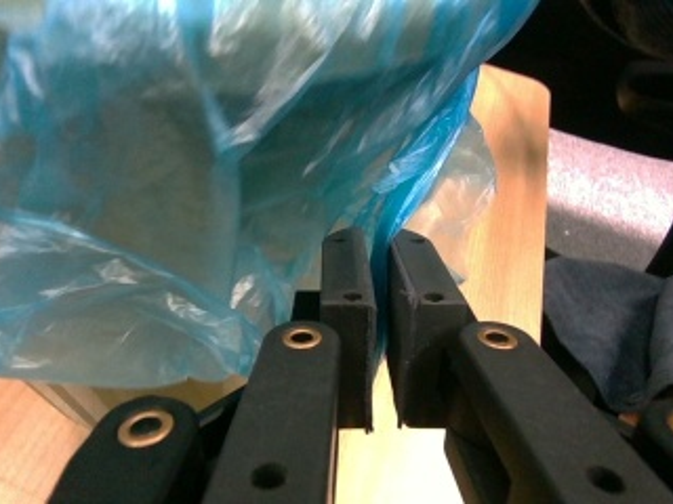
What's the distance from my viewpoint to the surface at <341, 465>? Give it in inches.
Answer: 8.4 in
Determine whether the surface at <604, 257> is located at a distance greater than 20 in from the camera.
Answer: yep
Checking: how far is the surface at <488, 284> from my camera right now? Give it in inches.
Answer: 11.8 in
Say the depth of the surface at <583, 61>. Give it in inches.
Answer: 44.5 in
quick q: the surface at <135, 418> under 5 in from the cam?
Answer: yep
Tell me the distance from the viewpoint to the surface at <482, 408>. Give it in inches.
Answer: 2.5 in
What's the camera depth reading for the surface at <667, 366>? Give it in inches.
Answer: 10.7 in
